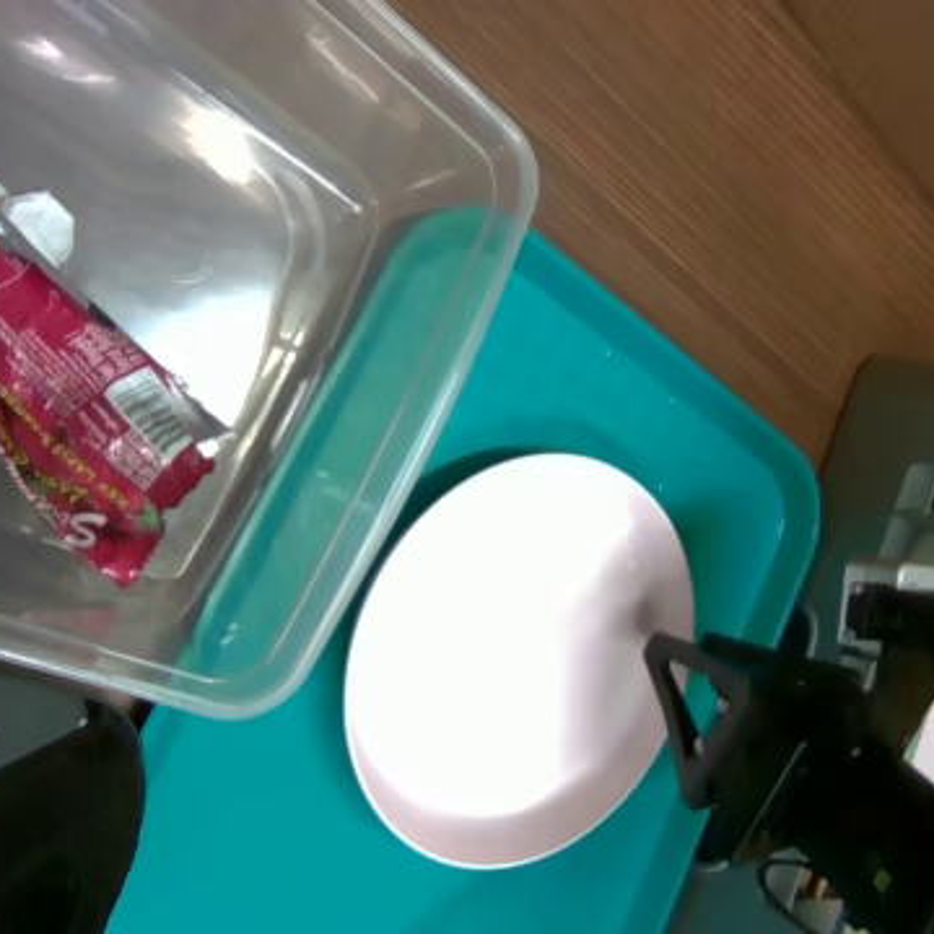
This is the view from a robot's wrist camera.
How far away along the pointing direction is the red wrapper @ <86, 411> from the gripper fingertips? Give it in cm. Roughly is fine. roughly 17 cm
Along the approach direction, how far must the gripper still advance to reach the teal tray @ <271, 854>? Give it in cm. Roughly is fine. roughly 16 cm
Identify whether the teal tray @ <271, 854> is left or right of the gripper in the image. left
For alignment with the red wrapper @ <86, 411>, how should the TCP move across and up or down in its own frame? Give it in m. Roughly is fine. left by 0.14 m, down by 0.03 m
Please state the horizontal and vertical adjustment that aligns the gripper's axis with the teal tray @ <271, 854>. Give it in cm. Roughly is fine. left by 11 cm, down by 21 cm
